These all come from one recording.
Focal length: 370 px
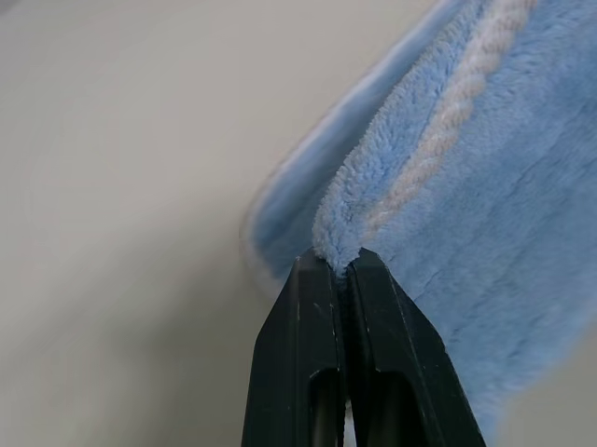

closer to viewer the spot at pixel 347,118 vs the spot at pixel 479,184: the spot at pixel 479,184
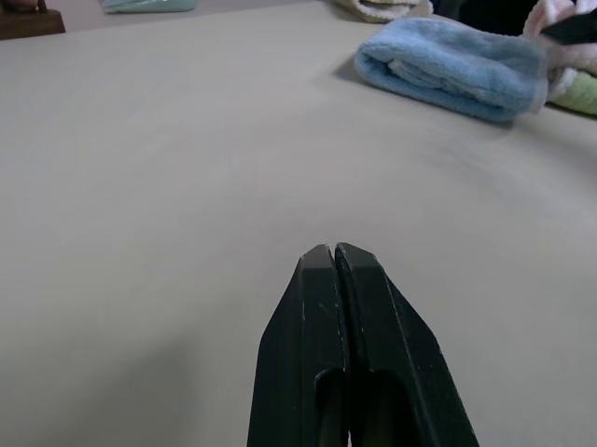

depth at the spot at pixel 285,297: 7.3 cm
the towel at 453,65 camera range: 32.4 cm
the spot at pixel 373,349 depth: 6.1 cm
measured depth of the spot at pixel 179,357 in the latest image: 13.1 cm
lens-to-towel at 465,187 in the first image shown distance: 10.9 cm
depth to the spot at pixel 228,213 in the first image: 16.2 cm
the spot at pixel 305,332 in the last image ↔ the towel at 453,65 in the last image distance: 33.6 cm
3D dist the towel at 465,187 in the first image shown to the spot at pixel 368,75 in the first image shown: 8.5 cm
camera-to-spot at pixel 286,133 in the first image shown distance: 16.9 cm
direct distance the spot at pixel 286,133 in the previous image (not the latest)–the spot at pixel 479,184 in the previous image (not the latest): 8.9 cm
